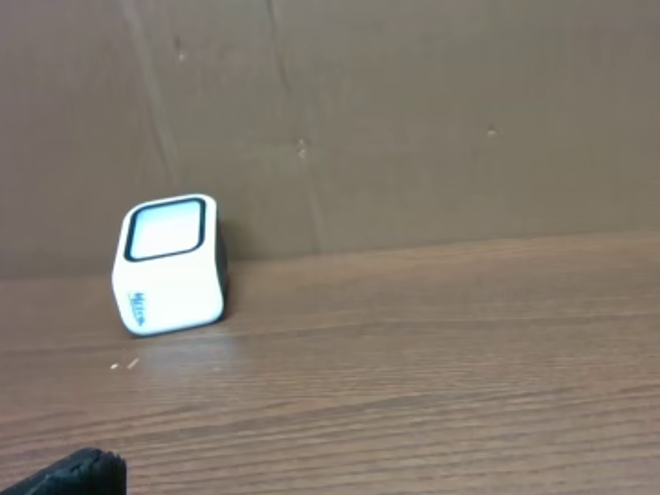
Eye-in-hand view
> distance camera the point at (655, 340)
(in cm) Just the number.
40.2
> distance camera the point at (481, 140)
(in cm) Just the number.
57.5
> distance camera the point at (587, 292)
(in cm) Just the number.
48.2
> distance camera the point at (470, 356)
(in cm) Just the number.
43.1
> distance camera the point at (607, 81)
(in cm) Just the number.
52.6
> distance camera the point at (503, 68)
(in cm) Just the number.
54.3
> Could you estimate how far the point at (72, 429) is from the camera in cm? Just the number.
44.6
